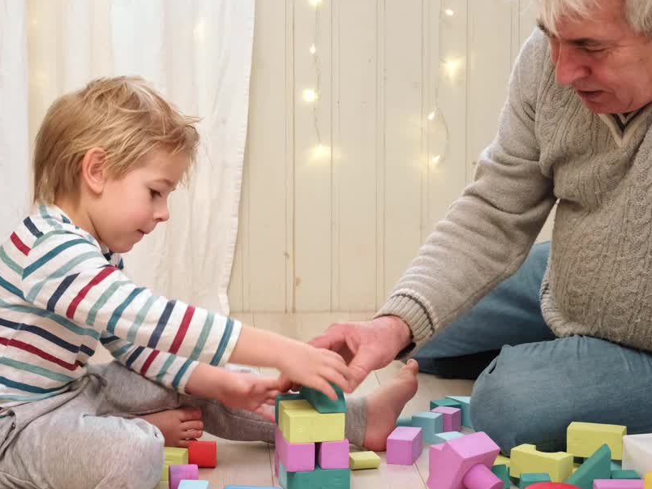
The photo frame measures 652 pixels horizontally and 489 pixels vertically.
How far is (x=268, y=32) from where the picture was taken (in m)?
2.74

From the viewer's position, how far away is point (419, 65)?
279 centimetres

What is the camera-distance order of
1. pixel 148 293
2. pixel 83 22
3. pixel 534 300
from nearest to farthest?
pixel 148 293
pixel 534 300
pixel 83 22

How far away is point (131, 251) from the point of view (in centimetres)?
262

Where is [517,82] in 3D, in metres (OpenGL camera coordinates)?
(0.31, 0.26, -1.77)

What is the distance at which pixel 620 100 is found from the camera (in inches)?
60.0

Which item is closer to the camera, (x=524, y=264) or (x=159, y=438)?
(x=159, y=438)

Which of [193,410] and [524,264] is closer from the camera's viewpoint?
[193,410]

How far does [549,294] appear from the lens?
6.28 feet

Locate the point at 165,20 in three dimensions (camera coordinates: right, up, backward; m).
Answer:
(-0.38, 0.53, -2.60)

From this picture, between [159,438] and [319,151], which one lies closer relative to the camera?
[159,438]

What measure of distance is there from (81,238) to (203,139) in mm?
1188

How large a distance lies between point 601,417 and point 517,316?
43 cm

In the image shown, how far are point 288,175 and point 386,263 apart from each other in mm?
348

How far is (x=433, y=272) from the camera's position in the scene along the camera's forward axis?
1.74m

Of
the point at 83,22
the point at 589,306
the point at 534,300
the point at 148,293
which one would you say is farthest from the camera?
the point at 83,22

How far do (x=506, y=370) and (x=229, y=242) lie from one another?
1.19 metres

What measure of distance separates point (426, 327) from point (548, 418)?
23cm

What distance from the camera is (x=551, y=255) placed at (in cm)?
188

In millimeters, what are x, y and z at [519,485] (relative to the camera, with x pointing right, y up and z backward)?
(273, -340, -1532)

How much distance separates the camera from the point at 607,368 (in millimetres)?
1677

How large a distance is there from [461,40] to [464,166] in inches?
12.8

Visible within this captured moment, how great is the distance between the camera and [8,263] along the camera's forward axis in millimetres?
1524
